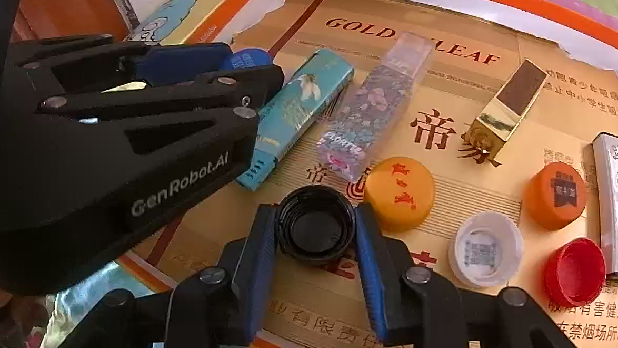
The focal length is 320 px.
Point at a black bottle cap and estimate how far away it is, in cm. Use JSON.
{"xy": [316, 224], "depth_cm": 12.1}
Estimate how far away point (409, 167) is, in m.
0.126
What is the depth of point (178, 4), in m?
0.250
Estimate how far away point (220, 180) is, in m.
0.079
